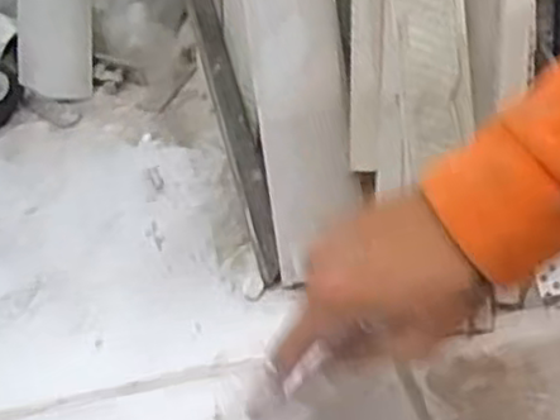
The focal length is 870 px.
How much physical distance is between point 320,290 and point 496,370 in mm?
189

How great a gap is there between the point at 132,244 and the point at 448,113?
241 mm

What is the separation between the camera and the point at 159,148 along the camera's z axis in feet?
2.280

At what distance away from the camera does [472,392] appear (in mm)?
523

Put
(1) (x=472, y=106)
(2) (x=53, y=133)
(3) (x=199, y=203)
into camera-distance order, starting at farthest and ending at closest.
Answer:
(2) (x=53, y=133) → (3) (x=199, y=203) → (1) (x=472, y=106)

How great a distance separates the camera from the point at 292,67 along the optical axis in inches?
22.80

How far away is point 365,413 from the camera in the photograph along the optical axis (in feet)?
1.680

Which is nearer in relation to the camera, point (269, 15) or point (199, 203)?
point (269, 15)

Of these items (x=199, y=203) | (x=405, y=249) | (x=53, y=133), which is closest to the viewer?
(x=405, y=249)

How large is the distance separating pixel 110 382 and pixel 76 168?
0.211m

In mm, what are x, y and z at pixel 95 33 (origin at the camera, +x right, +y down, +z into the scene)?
(-161, -154, 762)

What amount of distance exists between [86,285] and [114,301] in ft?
0.087

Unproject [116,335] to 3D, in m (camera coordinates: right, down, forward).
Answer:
(-0.107, 0.083, 0.565)

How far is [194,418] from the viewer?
20.30 inches

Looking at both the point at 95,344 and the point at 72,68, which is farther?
the point at 72,68

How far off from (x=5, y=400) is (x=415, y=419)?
25.2cm

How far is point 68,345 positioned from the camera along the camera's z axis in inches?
22.13

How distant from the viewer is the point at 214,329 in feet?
1.850

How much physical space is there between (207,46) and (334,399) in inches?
11.14

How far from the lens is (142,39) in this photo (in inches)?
30.04

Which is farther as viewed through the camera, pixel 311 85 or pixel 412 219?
pixel 311 85

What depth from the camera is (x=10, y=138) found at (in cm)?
71.8

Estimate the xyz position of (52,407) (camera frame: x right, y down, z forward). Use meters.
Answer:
(-0.140, 0.122, 0.525)
